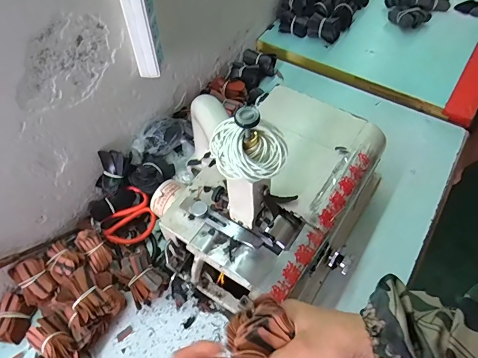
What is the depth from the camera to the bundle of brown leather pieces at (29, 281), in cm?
57.3
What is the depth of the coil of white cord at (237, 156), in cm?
35.0
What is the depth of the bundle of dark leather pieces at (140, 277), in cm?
59.1
